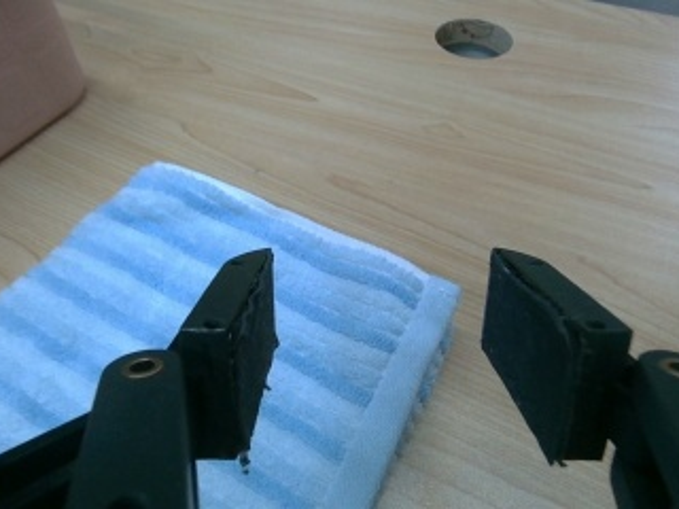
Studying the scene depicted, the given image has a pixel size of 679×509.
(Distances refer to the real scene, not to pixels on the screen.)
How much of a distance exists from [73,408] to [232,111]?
6.73 inches

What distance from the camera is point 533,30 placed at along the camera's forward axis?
0.991ft

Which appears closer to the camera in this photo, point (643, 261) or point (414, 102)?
point (643, 261)

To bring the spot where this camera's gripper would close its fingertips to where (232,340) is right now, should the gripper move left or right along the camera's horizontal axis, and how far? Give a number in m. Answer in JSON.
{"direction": "left", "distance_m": 0.026}

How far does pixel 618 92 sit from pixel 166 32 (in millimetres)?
283

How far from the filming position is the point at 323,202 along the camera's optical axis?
0.21 metres

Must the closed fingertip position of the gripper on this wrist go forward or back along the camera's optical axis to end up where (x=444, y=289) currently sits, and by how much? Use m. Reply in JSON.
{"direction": "forward", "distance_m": 0.044}

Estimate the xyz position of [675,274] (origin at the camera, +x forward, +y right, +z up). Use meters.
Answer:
(0.186, 0.137, -0.008)

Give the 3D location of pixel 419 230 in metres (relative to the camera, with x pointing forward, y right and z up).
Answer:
(0.202, 0.035, 0.011)

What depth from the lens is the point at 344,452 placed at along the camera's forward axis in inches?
5.28

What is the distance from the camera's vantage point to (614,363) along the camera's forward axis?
69 mm

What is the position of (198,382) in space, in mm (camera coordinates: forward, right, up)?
(71, -22, -20)

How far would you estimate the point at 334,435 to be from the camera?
138mm

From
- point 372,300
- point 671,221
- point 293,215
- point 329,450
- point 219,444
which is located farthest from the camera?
point 671,221

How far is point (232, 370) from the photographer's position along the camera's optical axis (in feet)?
0.23

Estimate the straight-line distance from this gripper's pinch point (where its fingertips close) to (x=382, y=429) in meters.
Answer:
0.05

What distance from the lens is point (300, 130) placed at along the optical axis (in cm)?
24.3

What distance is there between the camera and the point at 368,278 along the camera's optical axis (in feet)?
0.53

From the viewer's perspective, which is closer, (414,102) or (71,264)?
(71,264)

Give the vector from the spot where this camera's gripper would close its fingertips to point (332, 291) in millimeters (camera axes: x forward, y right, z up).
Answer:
(52, -12, -7)

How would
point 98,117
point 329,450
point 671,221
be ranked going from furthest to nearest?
point 98,117 > point 671,221 > point 329,450

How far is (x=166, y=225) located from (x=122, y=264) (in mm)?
22

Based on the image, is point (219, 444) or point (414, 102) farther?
point (414, 102)

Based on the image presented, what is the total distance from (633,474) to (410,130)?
20.2cm

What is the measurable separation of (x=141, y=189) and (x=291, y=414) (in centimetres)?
11.2

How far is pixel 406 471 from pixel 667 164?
197mm

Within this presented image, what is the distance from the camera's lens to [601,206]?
209mm
